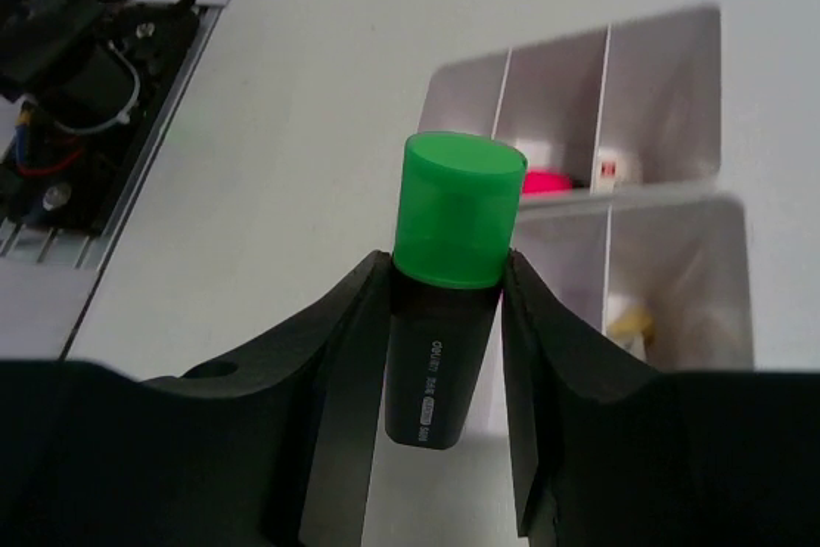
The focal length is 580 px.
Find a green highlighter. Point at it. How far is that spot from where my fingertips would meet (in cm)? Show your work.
Where the fingertips would meet: pixel (448, 266), depth: about 14.9 cm
Green highlighter: pixel (463, 179), depth: about 11.6 cm
Ahead = object depth - fingertip depth = 11.6 - 14.9 = -3.3 cm
Right of the fingertips: about 0.5 cm
Down from the fingertips: about -2.1 cm
Total distance = sqrt(ahead^2 + right^2 + down^2) = sqrt((-3.3)^2 + 0.5^2 + (-2.1)^2) = 3.9 cm
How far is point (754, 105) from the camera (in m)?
0.385
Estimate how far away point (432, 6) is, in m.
0.455
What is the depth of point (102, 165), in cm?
40.5
